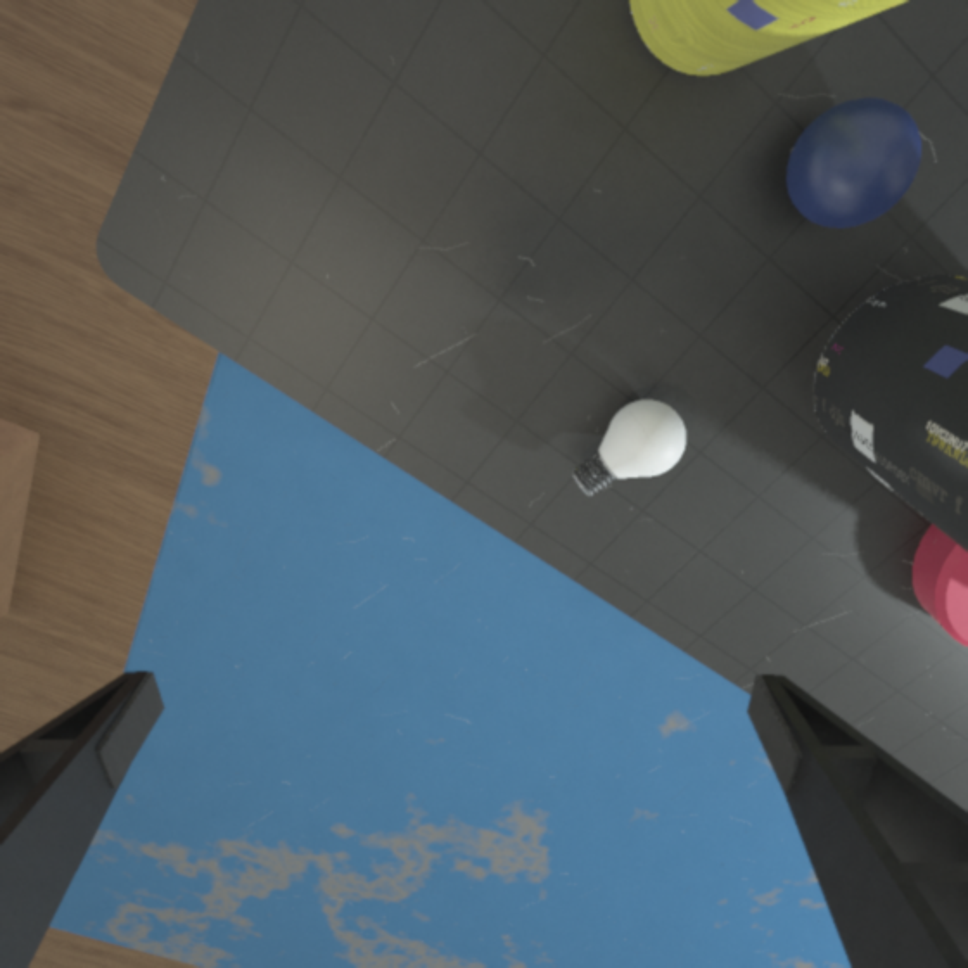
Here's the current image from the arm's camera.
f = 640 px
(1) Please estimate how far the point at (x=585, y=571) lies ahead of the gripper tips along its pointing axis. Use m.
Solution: 0.168 metres
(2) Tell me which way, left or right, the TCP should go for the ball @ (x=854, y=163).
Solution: Right
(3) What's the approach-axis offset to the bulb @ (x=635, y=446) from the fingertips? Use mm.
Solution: 140 millimetres
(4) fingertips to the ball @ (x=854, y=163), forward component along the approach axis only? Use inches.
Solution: 5.2 inches
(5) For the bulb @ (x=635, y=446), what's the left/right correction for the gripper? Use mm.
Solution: 60 millimetres to the right
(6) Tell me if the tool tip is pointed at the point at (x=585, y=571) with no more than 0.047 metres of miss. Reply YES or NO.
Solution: NO
